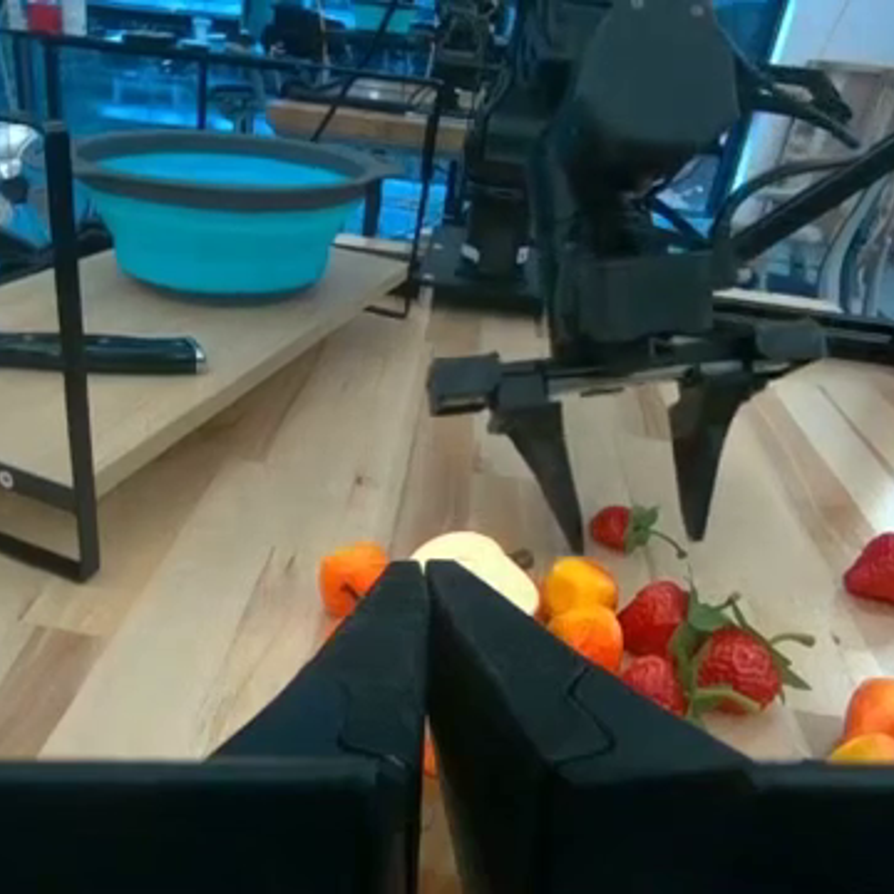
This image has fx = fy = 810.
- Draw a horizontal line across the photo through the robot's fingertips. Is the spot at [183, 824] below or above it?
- Below
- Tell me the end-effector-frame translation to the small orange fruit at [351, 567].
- Left 1.5 cm; down 9.9 cm; forward 19.6 cm
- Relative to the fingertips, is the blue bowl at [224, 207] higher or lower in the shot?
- Higher
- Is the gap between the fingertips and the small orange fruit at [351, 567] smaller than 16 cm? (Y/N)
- N
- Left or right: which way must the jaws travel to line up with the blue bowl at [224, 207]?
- Left
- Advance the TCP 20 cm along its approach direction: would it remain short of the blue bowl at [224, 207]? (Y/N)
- Y
